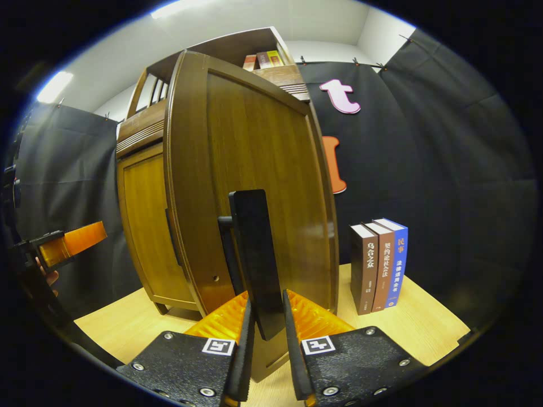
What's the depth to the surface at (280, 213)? Its depth is about 0.237m.
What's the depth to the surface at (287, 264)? Its depth is about 0.236m.
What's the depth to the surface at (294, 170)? Its depth is about 0.278m.
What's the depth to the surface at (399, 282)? Its depth is about 0.342m.
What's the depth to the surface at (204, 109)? Its depth is about 0.160m.
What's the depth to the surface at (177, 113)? Its depth is about 0.136m.
